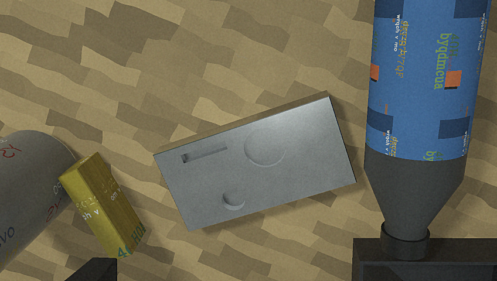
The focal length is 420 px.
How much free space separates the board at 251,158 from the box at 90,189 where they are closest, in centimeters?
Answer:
3.8
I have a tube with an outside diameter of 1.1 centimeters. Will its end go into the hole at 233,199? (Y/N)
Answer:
Y
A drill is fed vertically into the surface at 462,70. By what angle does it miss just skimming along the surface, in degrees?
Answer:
69
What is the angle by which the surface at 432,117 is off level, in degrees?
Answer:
2
